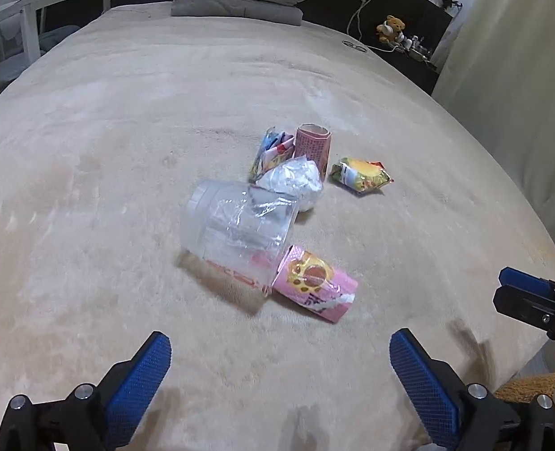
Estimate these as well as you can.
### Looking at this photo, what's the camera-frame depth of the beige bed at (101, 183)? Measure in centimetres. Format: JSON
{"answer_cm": 23.1}

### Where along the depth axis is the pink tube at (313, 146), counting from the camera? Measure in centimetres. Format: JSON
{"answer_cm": 26.1}

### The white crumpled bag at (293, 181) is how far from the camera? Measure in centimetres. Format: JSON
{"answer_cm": 23.8}

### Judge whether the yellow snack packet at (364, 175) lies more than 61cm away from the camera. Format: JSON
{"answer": false}

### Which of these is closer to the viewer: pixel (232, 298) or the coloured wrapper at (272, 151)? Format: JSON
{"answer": "pixel (232, 298)"}

